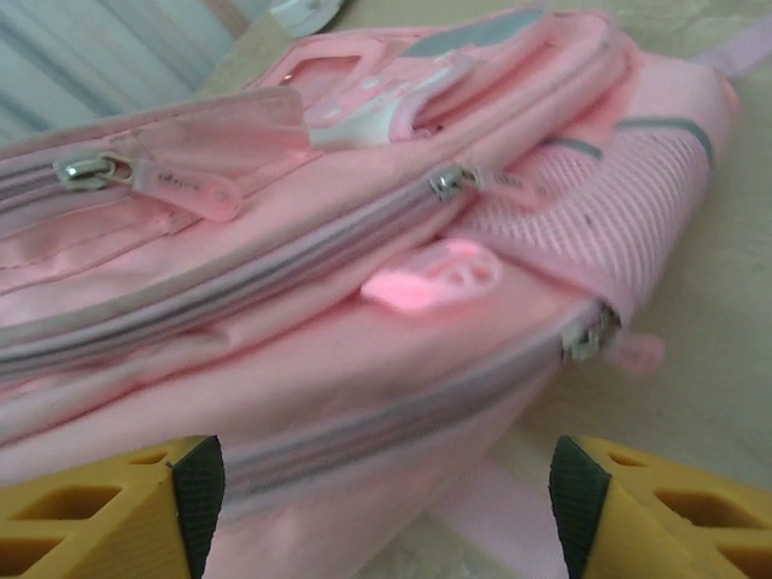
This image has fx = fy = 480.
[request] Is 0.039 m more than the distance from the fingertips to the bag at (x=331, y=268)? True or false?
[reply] False.
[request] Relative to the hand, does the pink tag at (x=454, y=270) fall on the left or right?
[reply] Looks like right.
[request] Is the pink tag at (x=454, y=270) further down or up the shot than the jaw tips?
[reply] The pink tag at (x=454, y=270) is further up in the shot.
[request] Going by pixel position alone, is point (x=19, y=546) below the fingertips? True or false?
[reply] True.
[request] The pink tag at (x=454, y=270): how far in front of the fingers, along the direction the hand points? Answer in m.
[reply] The pink tag at (x=454, y=270) is 0.061 m ahead.
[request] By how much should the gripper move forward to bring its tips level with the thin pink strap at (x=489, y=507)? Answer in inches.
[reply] 3.2 in in the pointing direction.
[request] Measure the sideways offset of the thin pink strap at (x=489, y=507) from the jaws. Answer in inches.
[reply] Best guess: 1.9 in to the right.
